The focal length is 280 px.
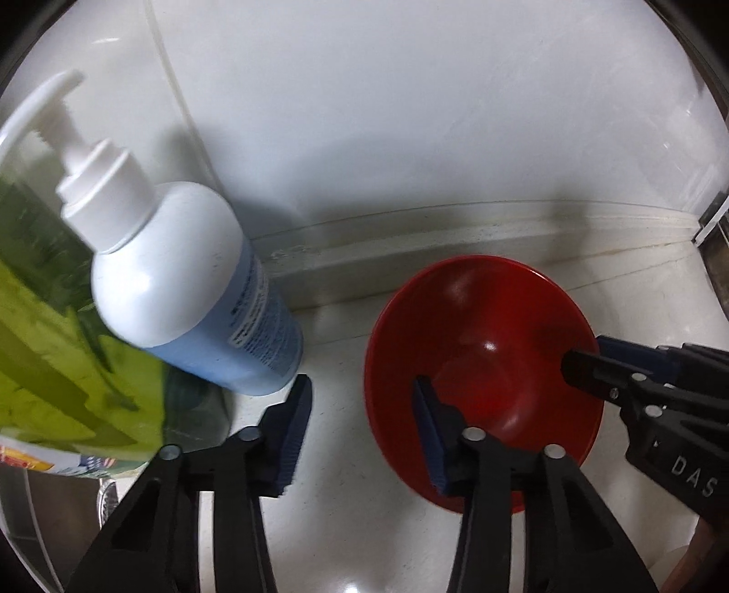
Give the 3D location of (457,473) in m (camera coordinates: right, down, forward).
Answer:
(0.026, 0.044, 0.063)

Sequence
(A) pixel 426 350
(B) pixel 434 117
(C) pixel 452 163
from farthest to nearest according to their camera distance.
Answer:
(A) pixel 426 350 → (C) pixel 452 163 → (B) pixel 434 117

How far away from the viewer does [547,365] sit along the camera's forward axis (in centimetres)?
12.4

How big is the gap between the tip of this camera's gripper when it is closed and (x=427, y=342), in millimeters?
39

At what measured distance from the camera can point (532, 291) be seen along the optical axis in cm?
12.0

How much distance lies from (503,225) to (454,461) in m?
0.133

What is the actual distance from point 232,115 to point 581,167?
0.178m

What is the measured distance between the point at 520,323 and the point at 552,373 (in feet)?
0.112

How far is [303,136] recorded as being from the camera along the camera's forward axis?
0.085 m

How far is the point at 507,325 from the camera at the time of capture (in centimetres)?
13.5

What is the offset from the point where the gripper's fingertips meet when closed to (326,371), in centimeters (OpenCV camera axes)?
(-1.9, 0.0, 2.4)

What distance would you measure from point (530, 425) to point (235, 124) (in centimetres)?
19.0

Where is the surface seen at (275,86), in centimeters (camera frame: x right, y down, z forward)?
(-2.7, -7.1, 6.5)

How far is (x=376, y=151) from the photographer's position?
0.321 ft

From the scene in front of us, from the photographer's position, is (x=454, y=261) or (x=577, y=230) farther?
(x=577, y=230)

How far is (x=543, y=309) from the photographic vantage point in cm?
12.0

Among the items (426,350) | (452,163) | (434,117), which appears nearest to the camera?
(434,117)

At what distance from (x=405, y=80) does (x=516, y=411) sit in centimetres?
16.3

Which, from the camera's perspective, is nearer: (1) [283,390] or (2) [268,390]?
(2) [268,390]

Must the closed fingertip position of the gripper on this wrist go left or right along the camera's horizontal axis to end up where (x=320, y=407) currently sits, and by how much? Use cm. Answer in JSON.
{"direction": "left", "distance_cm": 2.2}

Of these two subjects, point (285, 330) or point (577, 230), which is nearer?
point (285, 330)

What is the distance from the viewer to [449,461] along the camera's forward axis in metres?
0.067

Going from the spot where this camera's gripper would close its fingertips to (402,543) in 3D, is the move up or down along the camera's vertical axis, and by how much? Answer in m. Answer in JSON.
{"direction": "down", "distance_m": 0.091}

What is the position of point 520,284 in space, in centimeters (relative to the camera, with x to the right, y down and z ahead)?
(7.9, -1.2, 12.2)

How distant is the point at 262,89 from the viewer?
0.211 ft

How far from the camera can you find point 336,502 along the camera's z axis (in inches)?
4.84
